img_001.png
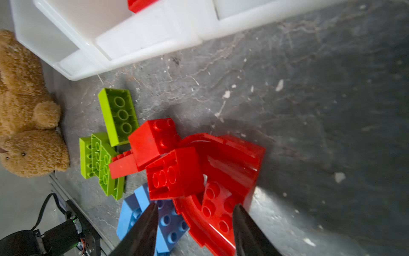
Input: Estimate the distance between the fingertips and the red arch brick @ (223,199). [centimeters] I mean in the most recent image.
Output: roughly 2.0 cm
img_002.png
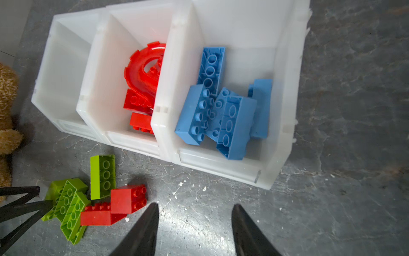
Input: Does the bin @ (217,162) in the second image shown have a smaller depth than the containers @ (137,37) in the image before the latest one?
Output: no
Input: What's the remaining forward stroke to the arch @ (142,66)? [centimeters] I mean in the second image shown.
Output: roughly 17.0 cm
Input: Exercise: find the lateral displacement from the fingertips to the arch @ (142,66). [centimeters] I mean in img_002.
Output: left by 8.7 cm
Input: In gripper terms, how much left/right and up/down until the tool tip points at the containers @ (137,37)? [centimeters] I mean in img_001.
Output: left by 4.9 cm and up by 9.7 cm
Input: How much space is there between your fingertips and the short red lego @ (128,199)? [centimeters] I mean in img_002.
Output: roughly 15.3 cm
